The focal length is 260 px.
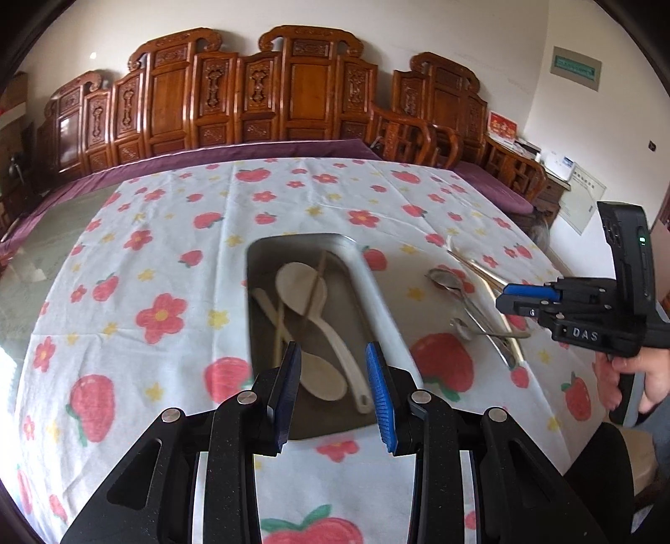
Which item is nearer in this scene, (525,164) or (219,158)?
(219,158)

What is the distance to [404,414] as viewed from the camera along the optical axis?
0.074 m

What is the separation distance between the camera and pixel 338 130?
1.126m

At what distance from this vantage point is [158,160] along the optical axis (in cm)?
85.5

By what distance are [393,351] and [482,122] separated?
1751mm

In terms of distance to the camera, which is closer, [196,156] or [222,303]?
[222,303]

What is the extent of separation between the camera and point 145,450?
0.048 meters

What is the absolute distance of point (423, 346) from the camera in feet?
0.860

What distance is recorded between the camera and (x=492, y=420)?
60 millimetres

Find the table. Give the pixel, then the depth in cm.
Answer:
(126, 260), 29.1 cm

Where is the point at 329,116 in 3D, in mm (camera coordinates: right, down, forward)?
(-24, -827, 1072)

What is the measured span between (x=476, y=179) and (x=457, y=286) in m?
1.000

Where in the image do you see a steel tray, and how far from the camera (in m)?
(369, 285), 0.255 m

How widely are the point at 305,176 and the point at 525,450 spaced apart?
0.567 metres

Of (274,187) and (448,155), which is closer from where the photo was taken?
(274,187)

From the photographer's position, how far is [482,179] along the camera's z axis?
1.047 meters

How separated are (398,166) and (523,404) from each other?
0.650 meters

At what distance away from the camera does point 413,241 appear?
1.302 feet

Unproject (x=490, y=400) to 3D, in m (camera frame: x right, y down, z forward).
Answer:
(0.167, 0.124, 0.219)
